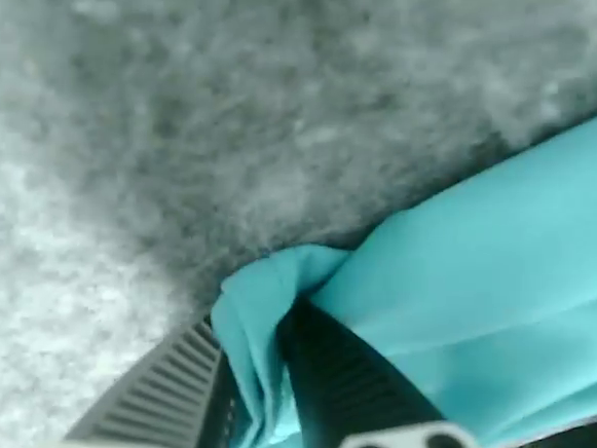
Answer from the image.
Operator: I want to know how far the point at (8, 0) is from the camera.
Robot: Estimated at 7.1 cm.
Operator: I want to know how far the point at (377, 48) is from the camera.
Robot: Estimated at 8.8 cm.
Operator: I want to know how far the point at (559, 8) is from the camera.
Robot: Estimated at 8.9 cm.
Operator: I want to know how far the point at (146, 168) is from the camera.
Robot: Estimated at 9.8 cm.
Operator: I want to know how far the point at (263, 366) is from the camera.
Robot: Estimated at 10.8 cm.
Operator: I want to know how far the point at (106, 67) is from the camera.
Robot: Estimated at 8.1 cm.
